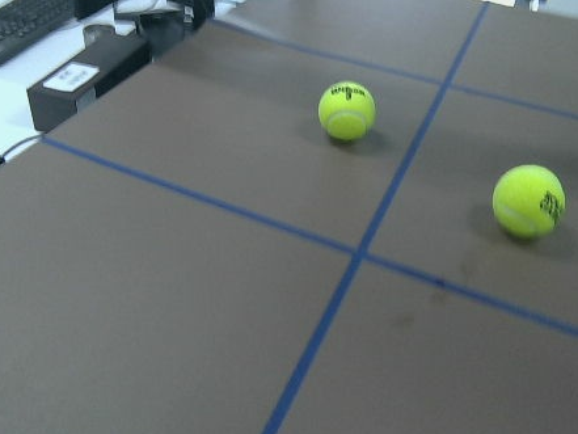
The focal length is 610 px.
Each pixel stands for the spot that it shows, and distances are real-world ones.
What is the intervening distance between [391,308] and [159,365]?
0.243 meters

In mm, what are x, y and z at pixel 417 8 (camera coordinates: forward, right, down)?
(1130, 241, -391)

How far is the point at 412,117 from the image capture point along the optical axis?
0.872m

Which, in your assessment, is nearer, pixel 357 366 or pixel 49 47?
pixel 357 366

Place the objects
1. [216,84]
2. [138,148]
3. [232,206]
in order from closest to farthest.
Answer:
1. [232,206]
2. [138,148]
3. [216,84]

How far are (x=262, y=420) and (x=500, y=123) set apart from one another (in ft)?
1.868

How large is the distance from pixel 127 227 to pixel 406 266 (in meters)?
0.321

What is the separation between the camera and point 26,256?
65.0 centimetres

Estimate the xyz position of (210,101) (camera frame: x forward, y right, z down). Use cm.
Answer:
(87.7, -11.4, -16.8)

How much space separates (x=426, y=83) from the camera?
0.949 metres

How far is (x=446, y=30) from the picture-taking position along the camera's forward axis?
107.9 cm

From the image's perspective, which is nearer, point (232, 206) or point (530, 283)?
point (530, 283)

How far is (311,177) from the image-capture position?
29.86 inches

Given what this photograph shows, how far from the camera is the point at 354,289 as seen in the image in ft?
2.141

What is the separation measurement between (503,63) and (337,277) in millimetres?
554

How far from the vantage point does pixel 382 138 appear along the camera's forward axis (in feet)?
2.718

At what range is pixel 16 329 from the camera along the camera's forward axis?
56.2cm

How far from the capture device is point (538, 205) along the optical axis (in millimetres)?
662

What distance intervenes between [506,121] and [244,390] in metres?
0.566

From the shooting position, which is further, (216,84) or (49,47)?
(49,47)

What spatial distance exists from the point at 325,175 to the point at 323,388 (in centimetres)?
30.3

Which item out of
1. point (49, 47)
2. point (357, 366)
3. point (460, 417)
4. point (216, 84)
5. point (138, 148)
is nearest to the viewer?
point (460, 417)

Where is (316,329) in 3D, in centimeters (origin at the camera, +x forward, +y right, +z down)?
(59.6, 2.7, 10.9)
